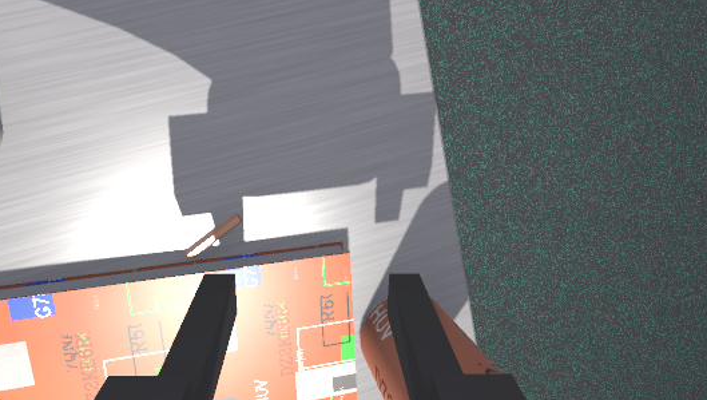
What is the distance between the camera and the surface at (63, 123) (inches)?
7.1
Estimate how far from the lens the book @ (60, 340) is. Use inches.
7.5
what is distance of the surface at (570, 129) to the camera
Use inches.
47.1
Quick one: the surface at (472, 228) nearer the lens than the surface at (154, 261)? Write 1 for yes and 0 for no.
0
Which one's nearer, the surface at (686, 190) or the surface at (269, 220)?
surface at (269, 220)
